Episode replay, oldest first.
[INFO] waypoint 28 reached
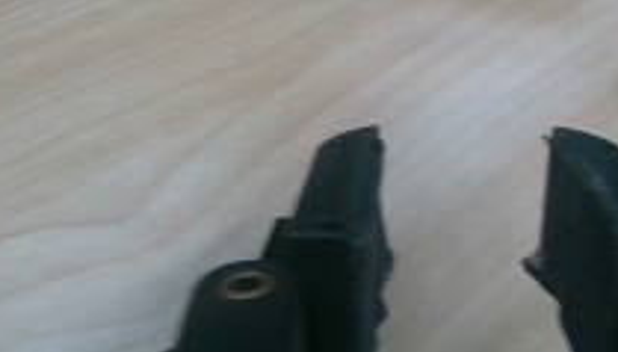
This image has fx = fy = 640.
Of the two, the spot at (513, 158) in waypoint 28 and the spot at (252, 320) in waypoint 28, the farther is the spot at (513, 158) in waypoint 28.
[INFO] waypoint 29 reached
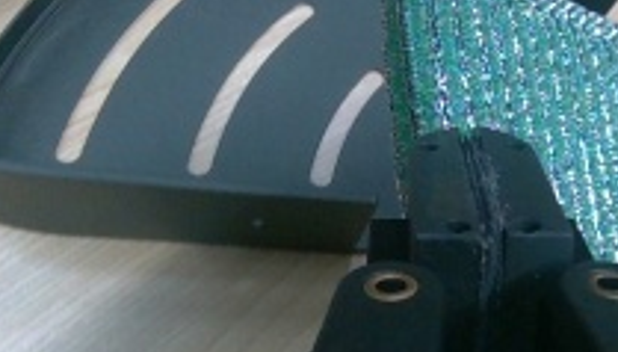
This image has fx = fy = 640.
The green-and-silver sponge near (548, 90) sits 15.2 centimetres from the camera.
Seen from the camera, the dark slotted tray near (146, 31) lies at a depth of 24.4 centimetres.
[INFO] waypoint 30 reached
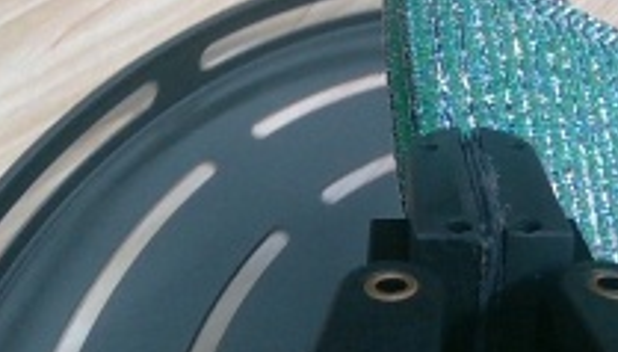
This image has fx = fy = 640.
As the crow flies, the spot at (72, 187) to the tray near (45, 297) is 4.0 centimetres.
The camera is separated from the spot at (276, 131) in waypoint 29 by 23.3 centimetres.
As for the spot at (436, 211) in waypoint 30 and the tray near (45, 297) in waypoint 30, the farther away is the tray near (45, 297) in waypoint 30.
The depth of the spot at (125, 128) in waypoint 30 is 25.5 centimetres.
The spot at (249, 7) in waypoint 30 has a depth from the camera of 25.3 centimetres.
